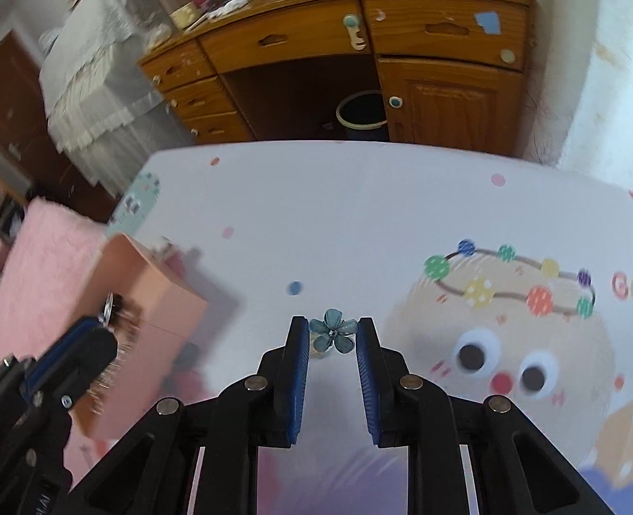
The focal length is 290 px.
the point at [107, 203] distance from lens:
1.714 m
the point at [241, 12] camera depth:
0.527 m
the point at [138, 286] distance to camera:
0.268 m
the point at [534, 358] depth:
0.136 m
shallower of the point at [413, 342] and the point at [211, 65]:
The point at [413, 342]
estimated depth of the point at [281, 131]:
1.104 m
